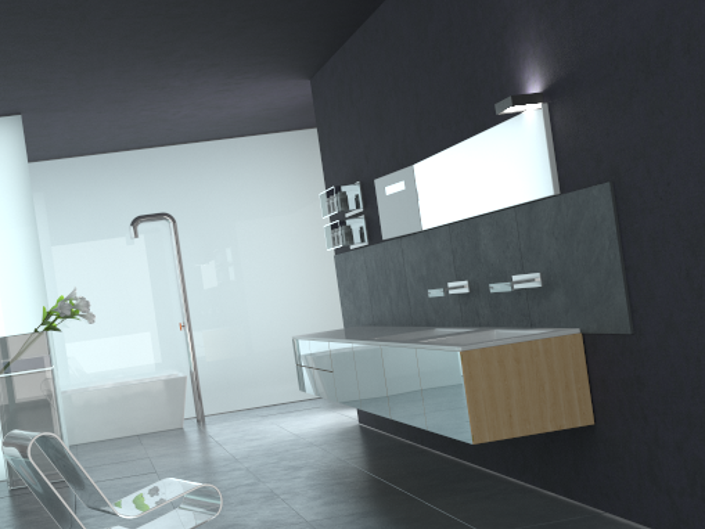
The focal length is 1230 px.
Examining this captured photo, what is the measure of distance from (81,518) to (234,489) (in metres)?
1.26

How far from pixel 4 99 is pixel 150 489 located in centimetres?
508

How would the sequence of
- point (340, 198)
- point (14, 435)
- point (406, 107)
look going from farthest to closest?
1. point (340, 198)
2. point (406, 107)
3. point (14, 435)

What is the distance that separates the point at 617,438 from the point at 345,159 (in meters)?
6.01

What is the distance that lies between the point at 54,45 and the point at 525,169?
14.3ft

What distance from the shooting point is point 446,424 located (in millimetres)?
7408

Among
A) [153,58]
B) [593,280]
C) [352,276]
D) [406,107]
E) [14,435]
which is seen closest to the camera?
[593,280]

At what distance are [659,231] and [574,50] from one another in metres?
1.25

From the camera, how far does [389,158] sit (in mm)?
10690

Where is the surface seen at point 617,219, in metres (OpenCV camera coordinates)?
(1.37, -0.23, 6.50)

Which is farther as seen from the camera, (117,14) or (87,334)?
(87,334)

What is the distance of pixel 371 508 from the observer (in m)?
8.25

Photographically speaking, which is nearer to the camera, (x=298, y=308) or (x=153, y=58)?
(x=153, y=58)

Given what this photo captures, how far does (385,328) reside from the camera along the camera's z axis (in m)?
10.9

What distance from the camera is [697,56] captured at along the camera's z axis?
5522 millimetres

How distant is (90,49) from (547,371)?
5.21 meters

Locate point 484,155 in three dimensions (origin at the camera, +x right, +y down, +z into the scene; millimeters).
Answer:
(869, -719, 8243)

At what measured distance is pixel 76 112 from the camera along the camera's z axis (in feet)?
43.5

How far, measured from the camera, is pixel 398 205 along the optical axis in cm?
1033

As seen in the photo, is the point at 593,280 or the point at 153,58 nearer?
the point at 593,280

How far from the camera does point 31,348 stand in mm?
11896

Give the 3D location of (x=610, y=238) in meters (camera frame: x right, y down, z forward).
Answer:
(1.35, -0.13, 6.58)

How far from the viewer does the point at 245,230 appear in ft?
56.1
